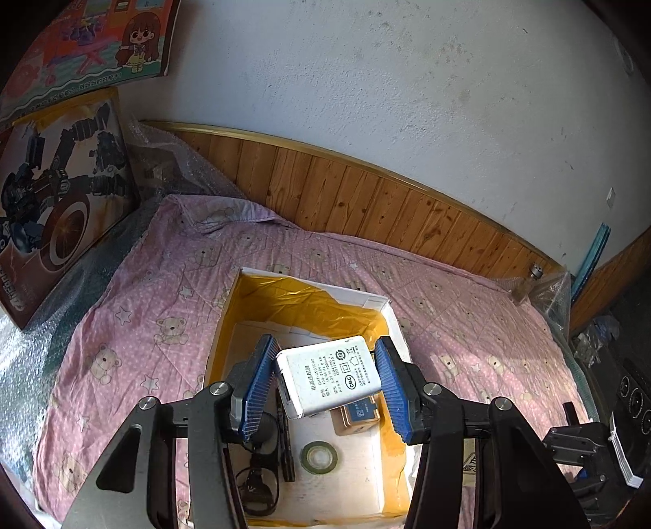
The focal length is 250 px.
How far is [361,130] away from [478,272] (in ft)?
2.15

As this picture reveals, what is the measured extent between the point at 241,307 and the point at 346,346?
290mm

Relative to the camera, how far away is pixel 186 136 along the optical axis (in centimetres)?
51.3

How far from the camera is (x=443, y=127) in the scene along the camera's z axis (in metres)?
0.52

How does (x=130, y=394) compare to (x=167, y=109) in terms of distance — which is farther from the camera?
(x=167, y=109)

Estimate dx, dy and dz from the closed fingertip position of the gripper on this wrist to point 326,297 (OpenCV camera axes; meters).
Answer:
(0.002, -0.004, 0.232)

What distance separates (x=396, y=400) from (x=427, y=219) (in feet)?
2.29

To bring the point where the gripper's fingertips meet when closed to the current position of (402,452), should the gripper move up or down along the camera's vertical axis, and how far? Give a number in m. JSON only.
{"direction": "down", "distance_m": 0.174}

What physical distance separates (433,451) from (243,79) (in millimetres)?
693

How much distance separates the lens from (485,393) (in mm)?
417

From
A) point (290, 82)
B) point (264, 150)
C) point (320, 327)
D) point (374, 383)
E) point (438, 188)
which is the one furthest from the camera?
point (438, 188)

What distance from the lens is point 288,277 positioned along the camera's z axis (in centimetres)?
33.6

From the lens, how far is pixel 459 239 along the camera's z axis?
2.385ft

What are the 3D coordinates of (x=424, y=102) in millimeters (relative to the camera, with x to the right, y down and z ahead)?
(248, -436, 482)

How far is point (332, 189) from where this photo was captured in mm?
635

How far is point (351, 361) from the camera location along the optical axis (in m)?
0.11

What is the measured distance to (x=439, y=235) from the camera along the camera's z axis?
2.361ft

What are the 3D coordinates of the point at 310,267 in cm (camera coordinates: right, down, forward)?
(-3.5, -1.9, 56.7)

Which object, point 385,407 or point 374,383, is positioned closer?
point 374,383

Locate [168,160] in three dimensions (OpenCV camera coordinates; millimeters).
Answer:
(-389, -286, 483)

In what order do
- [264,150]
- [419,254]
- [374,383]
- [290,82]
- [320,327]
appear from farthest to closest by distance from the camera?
[419,254]
[264,150]
[290,82]
[320,327]
[374,383]

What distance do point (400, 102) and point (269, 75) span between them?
325 mm

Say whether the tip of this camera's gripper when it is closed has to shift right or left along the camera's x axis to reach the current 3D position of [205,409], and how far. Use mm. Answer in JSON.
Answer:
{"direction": "left", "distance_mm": 38}

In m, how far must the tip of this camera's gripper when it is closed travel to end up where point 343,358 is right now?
0.03

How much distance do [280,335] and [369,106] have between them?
550mm

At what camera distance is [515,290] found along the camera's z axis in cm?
81.7

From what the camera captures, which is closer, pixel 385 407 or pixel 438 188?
pixel 385 407
